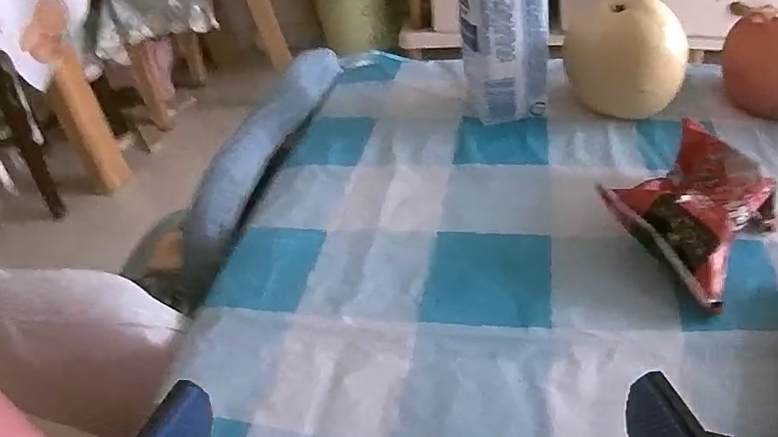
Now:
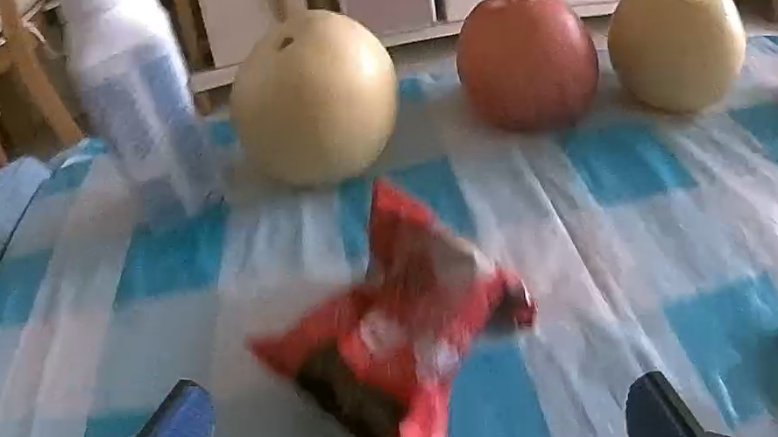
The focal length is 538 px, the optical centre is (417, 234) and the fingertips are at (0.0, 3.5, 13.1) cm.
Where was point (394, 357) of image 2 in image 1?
[712, 209]
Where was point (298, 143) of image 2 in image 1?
[618, 82]
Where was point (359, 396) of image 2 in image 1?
[685, 231]
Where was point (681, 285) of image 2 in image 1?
out of view
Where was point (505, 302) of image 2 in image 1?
[761, 209]
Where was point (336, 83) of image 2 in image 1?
[659, 47]
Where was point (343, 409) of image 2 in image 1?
[672, 238]
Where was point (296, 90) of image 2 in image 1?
[626, 43]
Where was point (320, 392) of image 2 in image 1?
[658, 225]
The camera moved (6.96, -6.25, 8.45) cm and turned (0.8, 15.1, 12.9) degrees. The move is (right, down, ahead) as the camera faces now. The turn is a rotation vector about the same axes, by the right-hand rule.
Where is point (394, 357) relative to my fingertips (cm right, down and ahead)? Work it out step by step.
Same point in image 1: (712, 209)
Lens distortion: too large to triangulate
Depth ≈ 14.4 cm
Right of the camera = (x - centre x) × depth / focal length = (394 - 417) × 14.4 / 538 = -0.6 cm
Down from the camera = (y - centre y) × depth / focal length = (357 - 234) × 14.4 / 538 = 3.3 cm
From the fingertips = (right, down, depth) - fingertips = (-0.6, 3.3, 14.4) - (0.0, 3.5, 13.1) = (-0.6, -0.2, 1.3) cm
Between the fingers? maybe
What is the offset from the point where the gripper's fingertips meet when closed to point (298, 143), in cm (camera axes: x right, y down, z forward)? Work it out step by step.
Same point in image 1: (618, 82)
Lens distortion: too large to triangulate
Depth ≈ 22.6 cm
Right of the camera ≈ -5.2 cm
Down from the camera ≈ -3.9 cm
From the fingertips = (right, down, depth) - fingertips = (-5.2, -3.9, 22.6) - (0.0, 3.5, 13.1) = (-5.2, -7.4, 9.5) cm
Between the fingers? no
